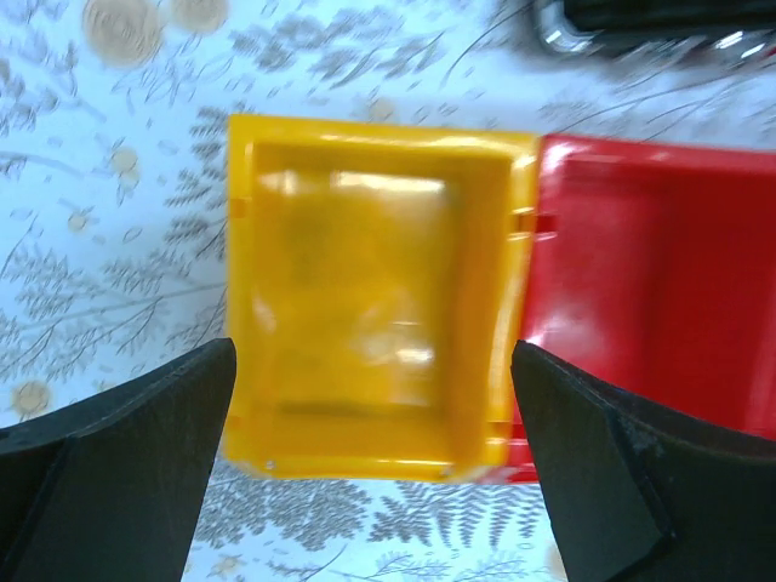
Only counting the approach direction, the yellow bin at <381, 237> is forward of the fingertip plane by 11 cm.
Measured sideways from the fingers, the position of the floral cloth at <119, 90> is 13 cm to the left.
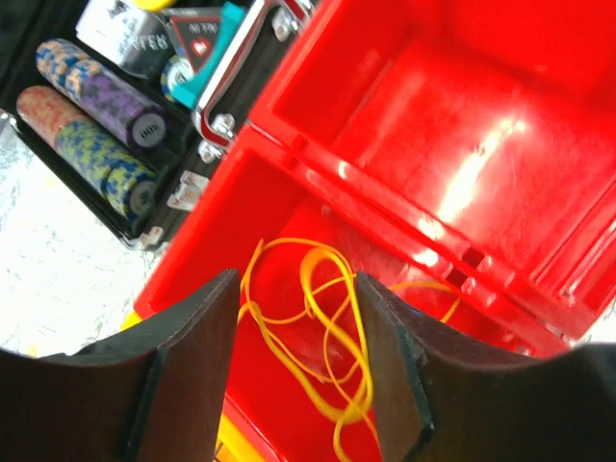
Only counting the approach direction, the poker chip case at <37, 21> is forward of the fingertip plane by 27 cm.
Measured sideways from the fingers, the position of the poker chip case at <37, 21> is 23 cm to the left.
